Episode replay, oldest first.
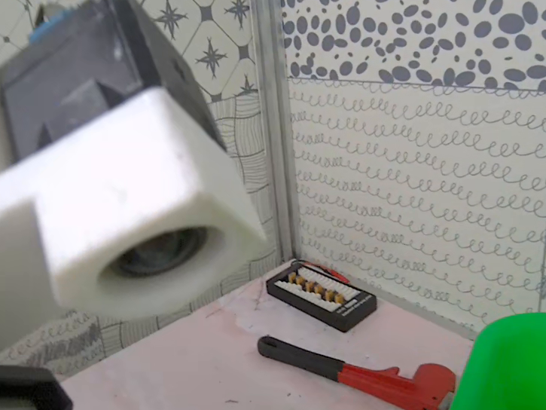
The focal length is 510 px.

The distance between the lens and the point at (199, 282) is 93 mm.
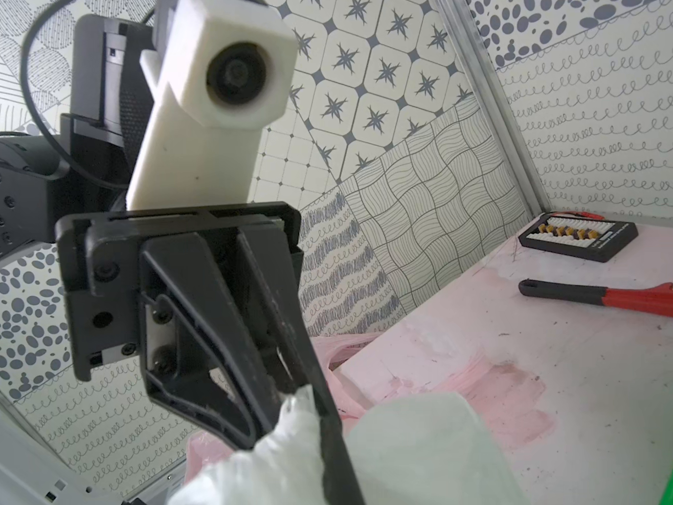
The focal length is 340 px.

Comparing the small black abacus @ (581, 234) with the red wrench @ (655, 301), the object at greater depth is the small black abacus.
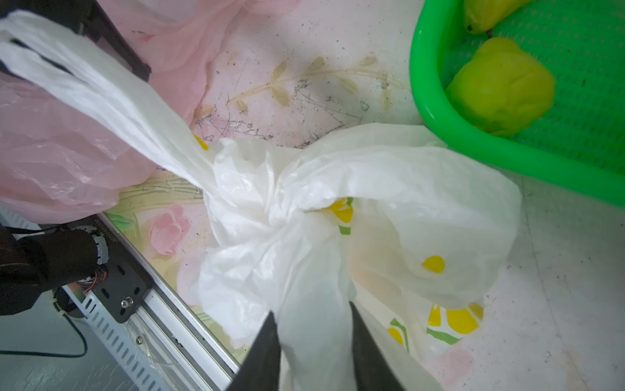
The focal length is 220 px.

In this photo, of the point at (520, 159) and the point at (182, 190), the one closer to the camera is the point at (520, 159).
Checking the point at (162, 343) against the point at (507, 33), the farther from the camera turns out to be the point at (162, 343).
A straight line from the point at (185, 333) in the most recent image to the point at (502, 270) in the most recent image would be 369 mm long.
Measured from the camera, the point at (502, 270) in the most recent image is 214 mm away.
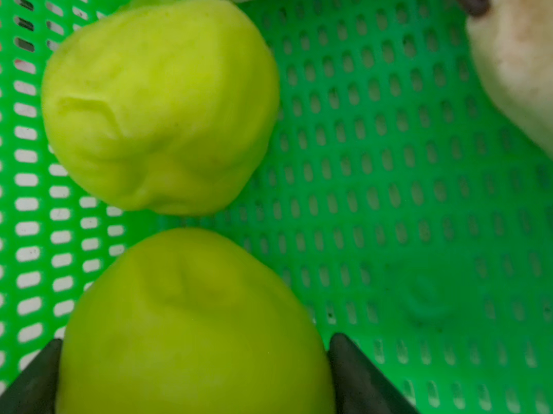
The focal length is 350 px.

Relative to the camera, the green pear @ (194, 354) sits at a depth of 71 mm.
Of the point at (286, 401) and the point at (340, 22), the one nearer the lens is the point at (286, 401).
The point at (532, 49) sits 76 mm from the camera.
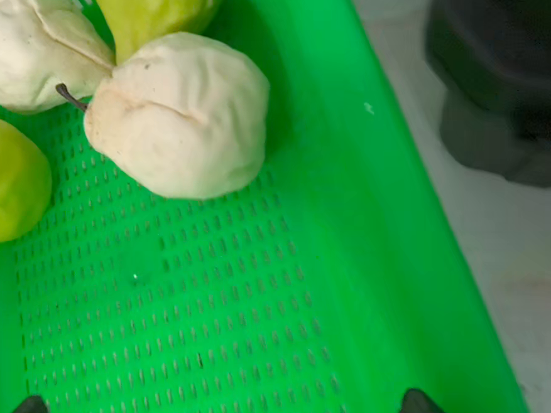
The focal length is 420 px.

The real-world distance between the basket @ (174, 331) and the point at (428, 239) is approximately 145 mm.
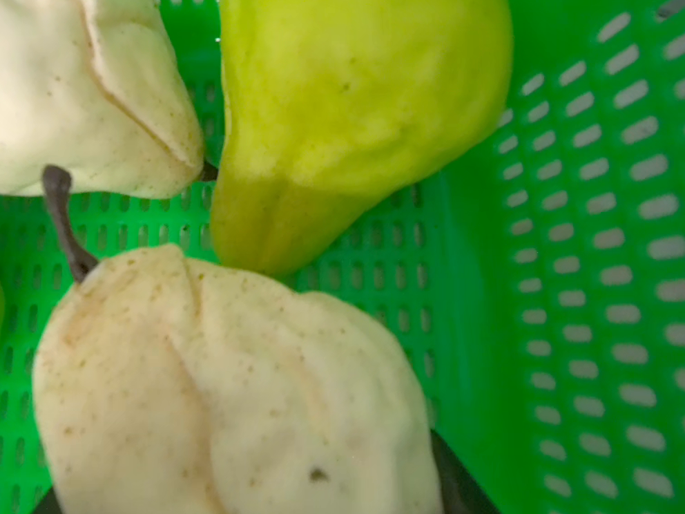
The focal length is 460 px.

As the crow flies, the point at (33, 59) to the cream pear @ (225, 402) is 68 mm.
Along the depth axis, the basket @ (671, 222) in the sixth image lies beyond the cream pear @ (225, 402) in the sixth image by 30 mm.
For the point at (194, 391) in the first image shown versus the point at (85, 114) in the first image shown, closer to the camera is the point at (85, 114) in the first image shown.
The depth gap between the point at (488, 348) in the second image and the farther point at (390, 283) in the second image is 211 mm.
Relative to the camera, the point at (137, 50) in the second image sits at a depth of 162 mm.
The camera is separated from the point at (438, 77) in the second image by 643 mm.
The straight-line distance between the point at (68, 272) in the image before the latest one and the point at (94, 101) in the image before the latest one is 101 mm.
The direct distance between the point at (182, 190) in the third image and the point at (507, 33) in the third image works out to 388 mm.
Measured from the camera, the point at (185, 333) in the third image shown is 281 mm away.
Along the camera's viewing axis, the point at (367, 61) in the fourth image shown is 130 mm out.
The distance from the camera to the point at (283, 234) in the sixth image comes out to 112 mm.
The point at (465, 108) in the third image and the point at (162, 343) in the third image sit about 417 mm from each other.
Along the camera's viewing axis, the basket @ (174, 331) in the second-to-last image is 213 mm out.
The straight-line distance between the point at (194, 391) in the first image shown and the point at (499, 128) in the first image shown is 415 mm.
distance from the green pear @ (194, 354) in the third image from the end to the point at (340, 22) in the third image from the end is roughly 117 mm
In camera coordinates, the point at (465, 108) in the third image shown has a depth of 172 mm.
